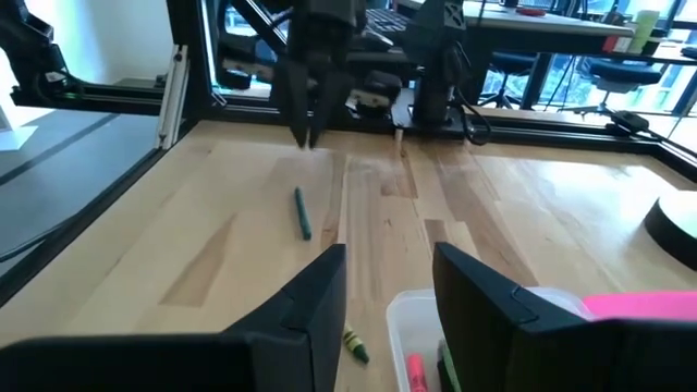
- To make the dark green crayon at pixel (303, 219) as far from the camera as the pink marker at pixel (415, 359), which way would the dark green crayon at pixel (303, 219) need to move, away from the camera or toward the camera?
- Toward the camera
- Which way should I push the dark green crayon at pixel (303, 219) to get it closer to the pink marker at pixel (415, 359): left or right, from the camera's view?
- Right
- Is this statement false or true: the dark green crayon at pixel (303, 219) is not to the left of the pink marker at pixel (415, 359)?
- False
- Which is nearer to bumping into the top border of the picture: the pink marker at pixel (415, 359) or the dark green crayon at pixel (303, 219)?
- The dark green crayon
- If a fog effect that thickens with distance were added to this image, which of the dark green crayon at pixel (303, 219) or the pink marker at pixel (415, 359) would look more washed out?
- The dark green crayon
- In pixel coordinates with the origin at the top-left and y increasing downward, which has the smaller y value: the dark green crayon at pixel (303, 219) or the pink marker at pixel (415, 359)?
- The dark green crayon
